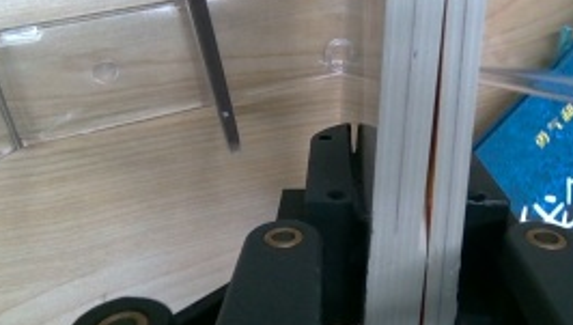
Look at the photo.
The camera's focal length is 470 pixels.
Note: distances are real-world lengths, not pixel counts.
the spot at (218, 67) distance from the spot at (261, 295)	16 cm.
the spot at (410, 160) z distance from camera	7 cm.
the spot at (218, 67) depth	21 cm.
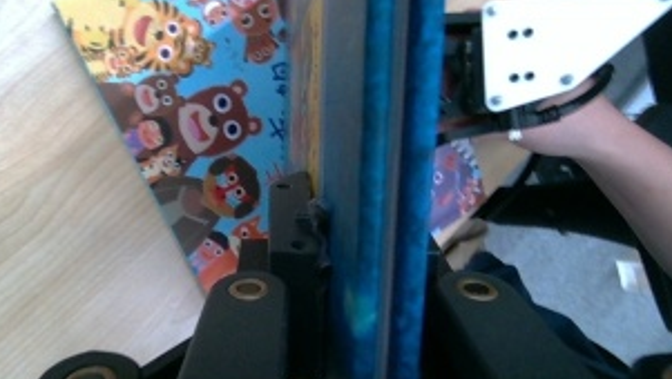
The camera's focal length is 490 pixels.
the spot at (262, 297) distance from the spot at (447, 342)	3 cm.
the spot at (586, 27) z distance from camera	25 cm.
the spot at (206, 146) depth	31 cm.
